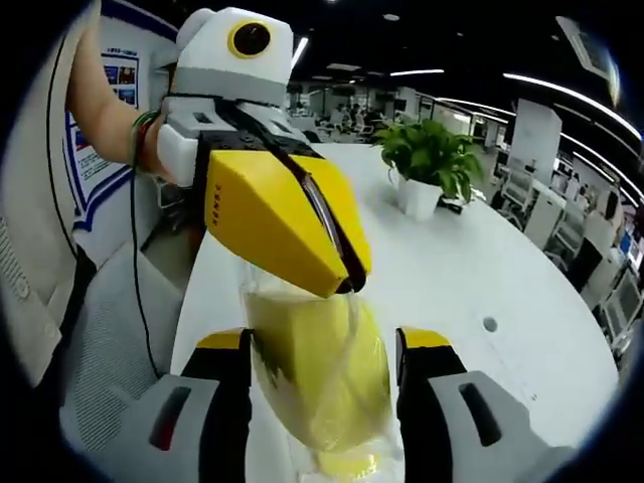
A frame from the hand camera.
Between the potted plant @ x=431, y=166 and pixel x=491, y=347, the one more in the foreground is pixel x=491, y=347.
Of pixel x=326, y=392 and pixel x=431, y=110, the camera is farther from pixel x=431, y=110.
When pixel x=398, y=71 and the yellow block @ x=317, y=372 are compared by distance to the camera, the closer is the yellow block @ x=317, y=372.
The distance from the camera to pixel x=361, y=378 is 6.1 cm.
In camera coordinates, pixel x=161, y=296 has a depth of 30.3 cm.
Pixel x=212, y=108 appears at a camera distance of 8.6 cm.
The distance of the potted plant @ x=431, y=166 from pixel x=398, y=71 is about 603.6 cm.
